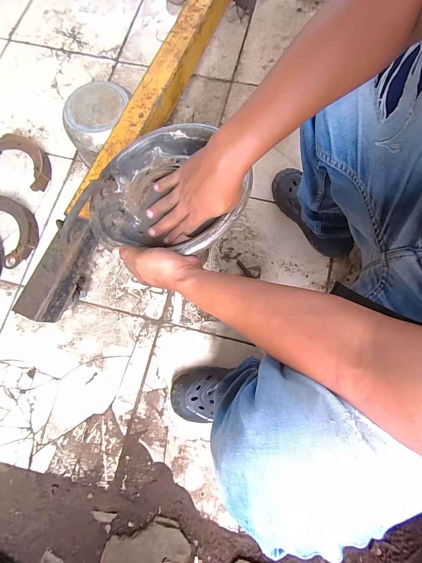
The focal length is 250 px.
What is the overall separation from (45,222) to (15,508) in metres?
0.688

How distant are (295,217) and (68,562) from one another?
3.116 feet

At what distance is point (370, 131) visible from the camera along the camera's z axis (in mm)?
312

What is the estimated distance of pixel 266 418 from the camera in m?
0.186

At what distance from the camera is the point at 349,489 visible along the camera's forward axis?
0.170 meters

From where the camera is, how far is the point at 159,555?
54.7cm

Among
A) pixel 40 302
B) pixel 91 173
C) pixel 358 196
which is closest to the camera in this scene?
pixel 358 196

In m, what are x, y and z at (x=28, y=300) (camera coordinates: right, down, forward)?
(-0.362, 0.038, 0.523)

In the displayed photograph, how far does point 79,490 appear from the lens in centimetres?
60.0

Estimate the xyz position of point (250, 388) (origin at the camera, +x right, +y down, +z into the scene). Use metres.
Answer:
(0.039, 0.101, 0.240)

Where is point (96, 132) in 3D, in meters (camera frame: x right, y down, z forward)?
(-0.288, -0.380, 0.647)

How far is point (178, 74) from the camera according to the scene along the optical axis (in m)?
0.639

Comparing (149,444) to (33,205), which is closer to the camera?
(149,444)

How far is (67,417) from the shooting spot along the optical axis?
2.072 ft

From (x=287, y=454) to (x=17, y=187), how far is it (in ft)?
3.067

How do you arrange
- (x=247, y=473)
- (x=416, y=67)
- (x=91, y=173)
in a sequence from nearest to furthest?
(x=247, y=473) → (x=416, y=67) → (x=91, y=173)

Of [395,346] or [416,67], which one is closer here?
[395,346]

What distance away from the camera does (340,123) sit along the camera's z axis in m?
0.332

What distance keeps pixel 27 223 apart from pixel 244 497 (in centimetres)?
80.3

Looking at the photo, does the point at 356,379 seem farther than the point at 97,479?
No

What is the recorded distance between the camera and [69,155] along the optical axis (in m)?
0.772

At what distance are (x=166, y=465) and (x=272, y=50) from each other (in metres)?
1.273

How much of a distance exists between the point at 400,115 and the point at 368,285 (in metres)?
0.217
